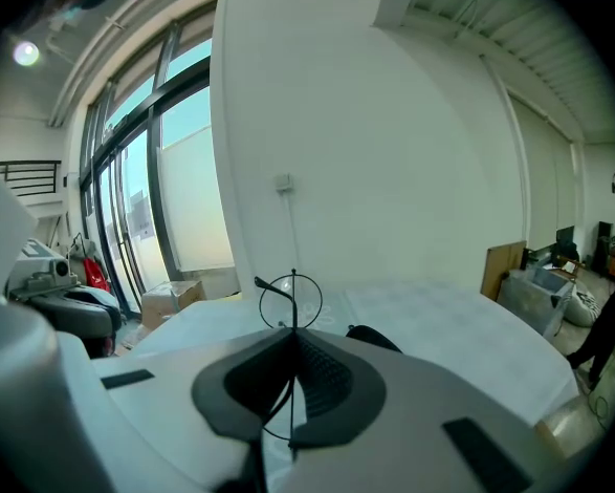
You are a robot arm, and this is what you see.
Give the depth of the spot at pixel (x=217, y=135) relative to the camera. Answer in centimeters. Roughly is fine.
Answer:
73 centimeters
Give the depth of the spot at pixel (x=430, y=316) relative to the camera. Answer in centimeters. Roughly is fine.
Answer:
36 centimeters
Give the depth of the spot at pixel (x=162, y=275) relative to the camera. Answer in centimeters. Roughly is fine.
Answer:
134 centimeters
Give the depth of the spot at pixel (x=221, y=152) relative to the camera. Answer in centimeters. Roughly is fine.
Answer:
74 centimeters
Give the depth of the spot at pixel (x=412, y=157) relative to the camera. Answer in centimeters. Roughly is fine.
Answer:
69 centimeters
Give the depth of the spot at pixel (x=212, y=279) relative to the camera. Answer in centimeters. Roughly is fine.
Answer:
137 centimeters
